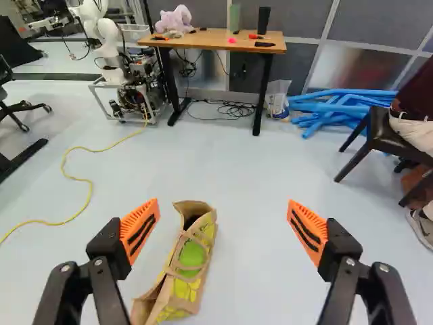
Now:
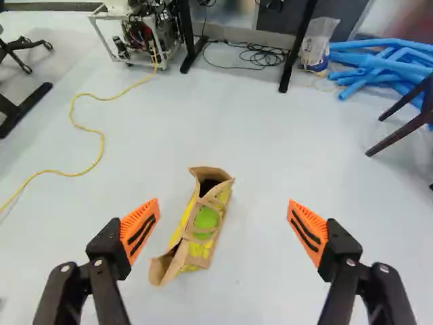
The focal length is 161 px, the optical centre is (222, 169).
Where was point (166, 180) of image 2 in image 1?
hidden
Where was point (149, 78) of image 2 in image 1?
[139, 132]
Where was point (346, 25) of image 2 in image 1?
[298, 83]
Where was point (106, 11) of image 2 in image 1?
[104, 81]
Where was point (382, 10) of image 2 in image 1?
[323, 70]
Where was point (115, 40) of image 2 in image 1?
[111, 103]
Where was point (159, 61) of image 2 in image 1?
[149, 118]
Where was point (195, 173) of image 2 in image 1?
[180, 208]
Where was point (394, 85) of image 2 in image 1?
[346, 123]
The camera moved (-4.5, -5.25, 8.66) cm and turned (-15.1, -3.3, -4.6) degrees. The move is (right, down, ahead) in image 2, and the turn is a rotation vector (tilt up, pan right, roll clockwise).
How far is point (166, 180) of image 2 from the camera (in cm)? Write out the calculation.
Same point in image 1: hidden, so can't triangulate
Estimated depth ≈ 101.6 cm
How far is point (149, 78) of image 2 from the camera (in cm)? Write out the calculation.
Same point in image 1: (139, 132)
Lens distortion: small
Corrected for the turn = (139, 132) rotated by (15.1, 3.3, 4.6) degrees = (147, 78)
Disparity in x = 147 - 149 = -2 px, too small to triangulate
Estimated depth ≈ 142.4 cm
